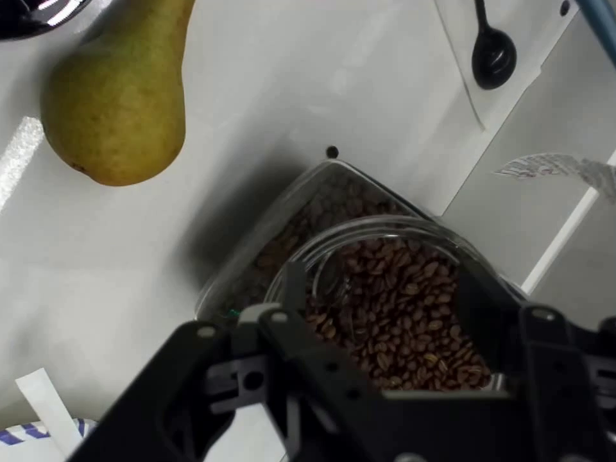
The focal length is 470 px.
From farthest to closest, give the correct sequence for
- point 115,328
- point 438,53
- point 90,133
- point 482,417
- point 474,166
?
point 474,166, point 438,53, point 115,328, point 90,133, point 482,417

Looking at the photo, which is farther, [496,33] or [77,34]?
[496,33]

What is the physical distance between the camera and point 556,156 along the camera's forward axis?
0.293 meters

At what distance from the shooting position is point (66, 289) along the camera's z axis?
11.23 inches

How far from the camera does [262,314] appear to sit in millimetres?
125

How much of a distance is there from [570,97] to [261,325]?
0.406 m

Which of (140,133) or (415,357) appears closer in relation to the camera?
(140,133)

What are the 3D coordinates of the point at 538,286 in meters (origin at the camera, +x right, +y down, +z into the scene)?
(0.184, 0.044, 0.380)

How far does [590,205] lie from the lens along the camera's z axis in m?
0.377

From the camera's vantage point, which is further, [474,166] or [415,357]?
[474,166]

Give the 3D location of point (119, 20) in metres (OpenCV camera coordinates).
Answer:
(-0.088, -0.098, 0.219)

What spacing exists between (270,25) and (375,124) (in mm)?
116

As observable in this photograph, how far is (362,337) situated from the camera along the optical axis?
0.295 metres

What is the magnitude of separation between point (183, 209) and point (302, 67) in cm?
12.2

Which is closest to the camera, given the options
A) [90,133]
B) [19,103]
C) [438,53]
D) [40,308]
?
[90,133]

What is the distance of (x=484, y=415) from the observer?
0.299 ft

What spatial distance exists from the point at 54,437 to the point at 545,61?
0.496 metres

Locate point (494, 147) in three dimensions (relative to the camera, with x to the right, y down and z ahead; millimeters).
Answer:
(174, -78, 446)

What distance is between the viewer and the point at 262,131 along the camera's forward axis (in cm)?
31.5

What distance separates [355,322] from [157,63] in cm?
18.2

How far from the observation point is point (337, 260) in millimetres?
270

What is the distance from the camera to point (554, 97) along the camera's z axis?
424 millimetres

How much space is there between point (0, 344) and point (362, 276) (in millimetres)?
220
